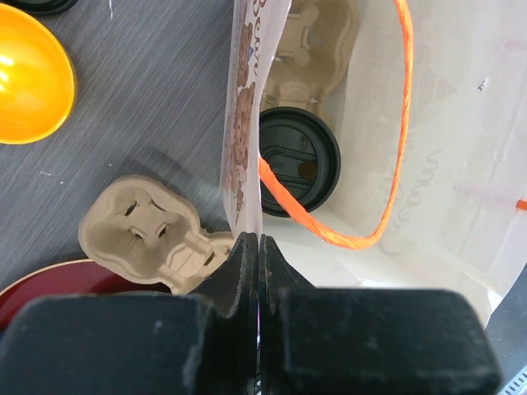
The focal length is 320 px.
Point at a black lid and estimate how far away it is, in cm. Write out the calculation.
Location: (299, 147)
Endpoints: (272, 108), (330, 193)
Size in the image = √((330 - 272)² + (193 - 108)²) = 103 px
True size ≈ 7.8 cm
Distance = focal length · true size / size in the image = 320 · 7.8 / 103 = 24.2 cm
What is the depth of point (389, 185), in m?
0.23
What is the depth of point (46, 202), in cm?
35.5
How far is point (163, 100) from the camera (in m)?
0.35
